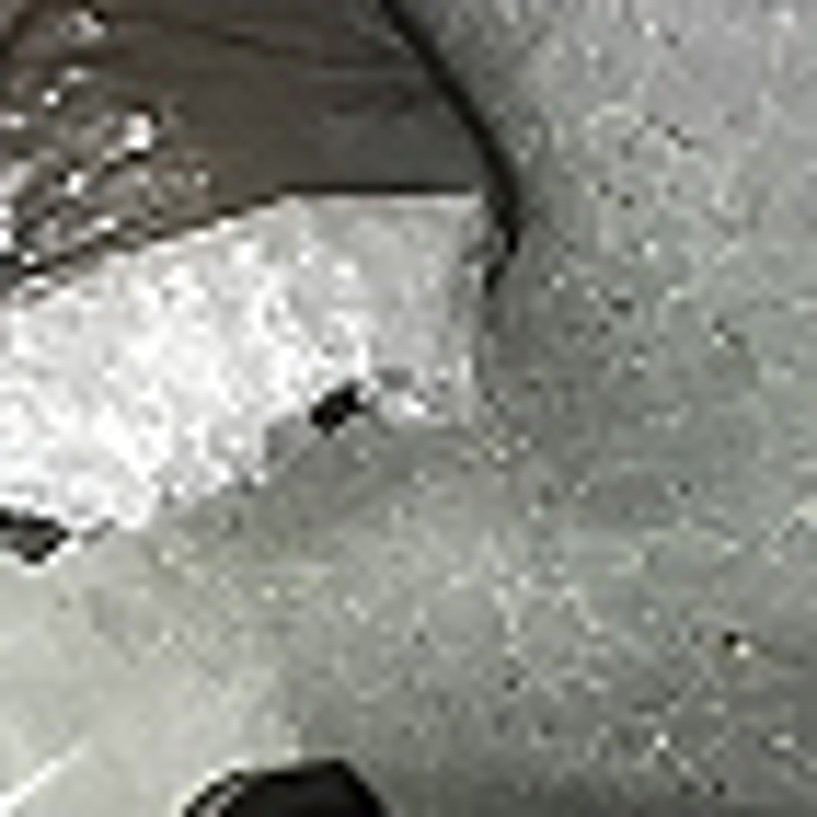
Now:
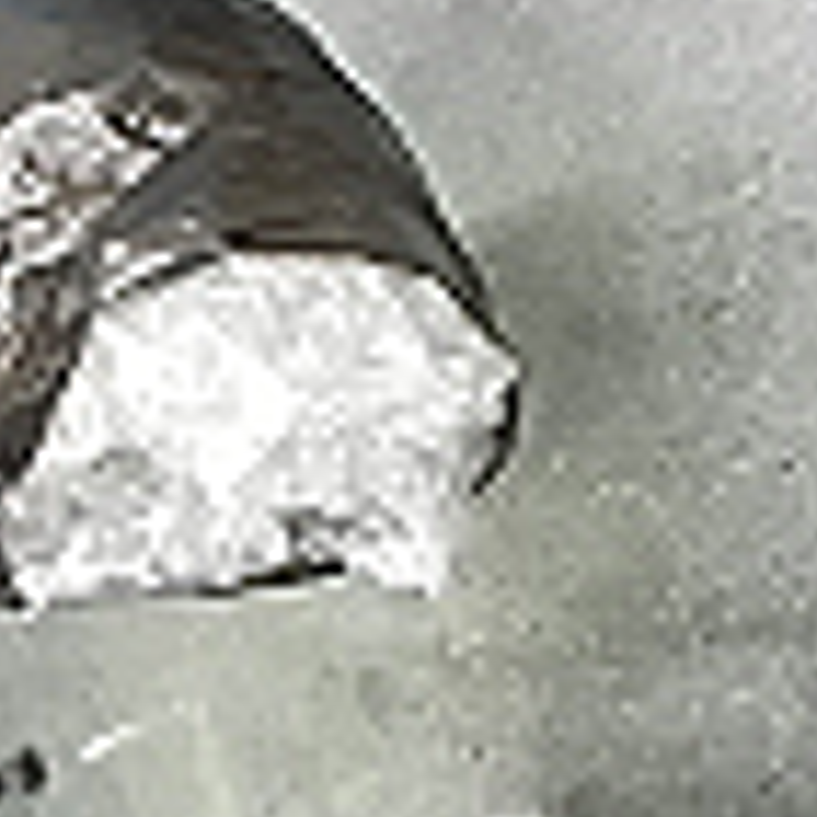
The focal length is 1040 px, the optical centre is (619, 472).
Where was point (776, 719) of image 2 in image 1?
[500, 597]
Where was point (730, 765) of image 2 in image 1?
[467, 660]
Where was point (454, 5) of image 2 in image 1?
out of view
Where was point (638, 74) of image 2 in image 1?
out of view
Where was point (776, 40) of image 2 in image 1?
out of view
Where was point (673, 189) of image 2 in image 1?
out of view
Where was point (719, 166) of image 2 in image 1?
out of view
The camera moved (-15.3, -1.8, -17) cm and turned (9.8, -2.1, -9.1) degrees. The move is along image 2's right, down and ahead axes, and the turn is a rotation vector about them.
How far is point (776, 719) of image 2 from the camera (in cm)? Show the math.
Same point in image 1: (500, 597)
Lens distortion: small
Corrected for the turn = (500, 597) rotated by (-9.8, 2.1, 9.1) degrees = (502, 763)
Shift in x = 502 - 776 = -274 px
Pixels from centre = 502 - 619 = -117 px
Depth = (focal length × move right - pixels from centre × move ahead) / shift = (1040 × (-15.3) - (-117) × (-17)) / (-274) = (-15912 - 1989) / (-274) = -17901 / (-274) = 65.3 cm
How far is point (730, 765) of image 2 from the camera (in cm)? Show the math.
Same point in image 1: (467, 660)
Lens distortion: small
Corrected for the turn = (467, 660) rotated by (-9.8, 2.1, 9.1) degrees = (456, 824)
Shift in x = 456 - 730 = -274 px
Pixels from centre = 456 - 619 = -163 px
Depth = (focal length × move right - pixels from centre × move ahead) / shift = (1040 × (-15.3) - (-163) × (-17)) / (-274) = (-15912 - 2771) / (-274) = -18683 / (-274) = 68.2 cm
